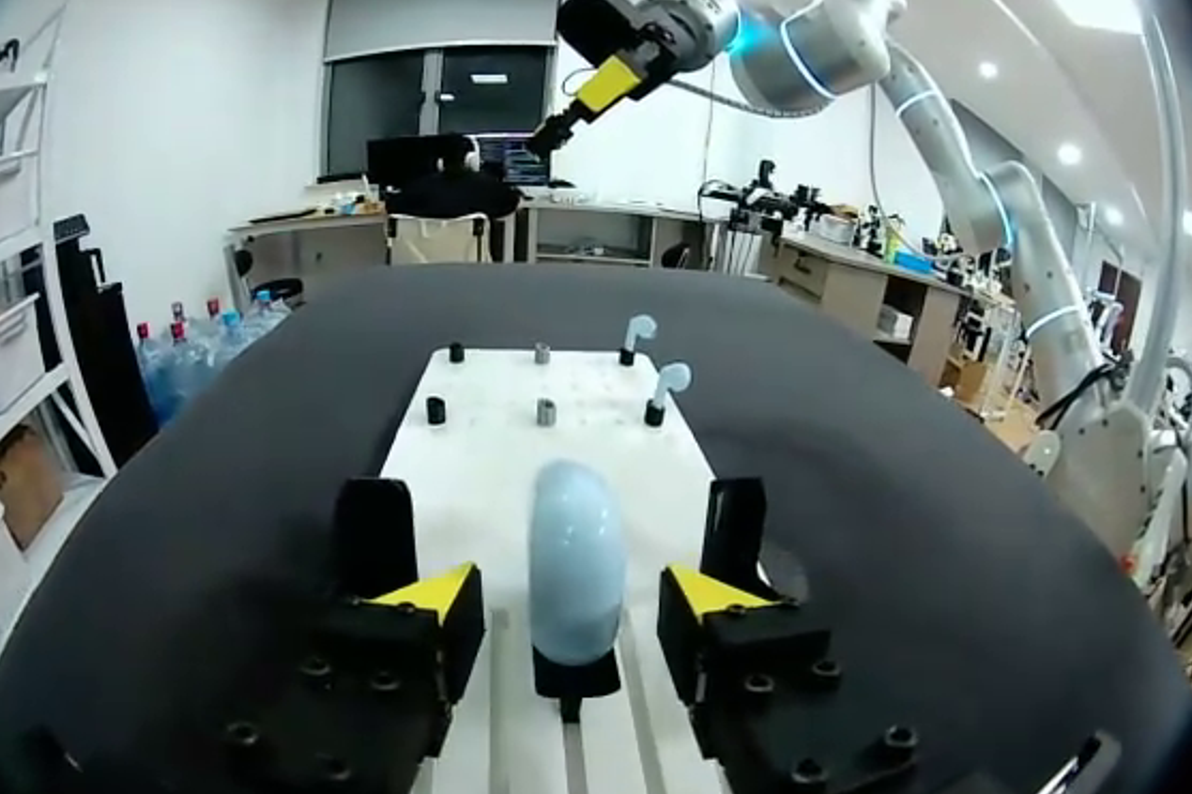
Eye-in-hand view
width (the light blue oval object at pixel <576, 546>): 2.2 centimeters
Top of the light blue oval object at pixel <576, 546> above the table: 6.7 centimeters
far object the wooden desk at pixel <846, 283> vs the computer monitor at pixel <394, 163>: The computer monitor
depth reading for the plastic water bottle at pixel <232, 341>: 126.0 centimeters
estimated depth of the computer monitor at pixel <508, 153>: 230.1 centimeters
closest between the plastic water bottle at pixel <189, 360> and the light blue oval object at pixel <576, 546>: The light blue oval object
